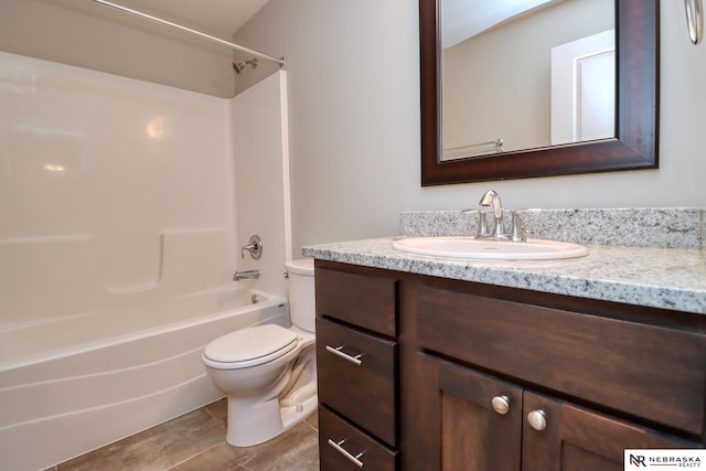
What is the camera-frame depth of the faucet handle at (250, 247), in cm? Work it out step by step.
Opposite edges: (255, 234), (255, 260)
Real size across the view ≈ 18.9 cm
Apparent size = 260 - 234 = 26 px
Focal length ≈ 330 px
Distance = focal length * real size / apparent size = 330 * 18.9 / 26 = 239.9 cm
